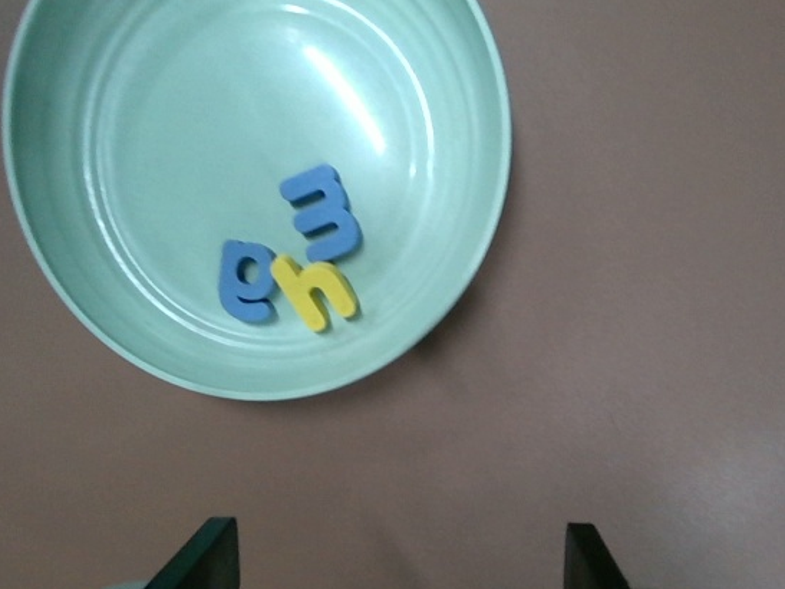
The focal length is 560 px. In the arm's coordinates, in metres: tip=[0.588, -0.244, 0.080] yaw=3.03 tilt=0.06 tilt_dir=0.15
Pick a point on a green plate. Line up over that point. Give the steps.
Green plate: pixel (164, 107)
Spot straight below the gripper: (425, 458)
Gap right in the picture ≈ -0.108 m
Gap up in the picture ≈ 0.155 m
Picture right, in the arm's axes = (cos(yaw), sin(yaw)) = (cos(3.03), sin(3.03)) = (-0.994, 0.111)
Picture up, in the arm's axes = (-sin(yaw), cos(yaw)) = (-0.111, -0.994)
Move = gap right × picture right + gap up × picture up = -0.108 × (-0.994, 0.111) + 0.155 × (-0.111, -0.994) = (0.090, -0.166) m
Target = tip + move = (0.588, -0.244) + (0.090, -0.166) = (0.678, -0.410) m
Distance to move = √(0.090² + (-0.166)²) = 0.189 m
Lined up before the move (within 0.02 m)? 0.189 ≥ 0.02, so no
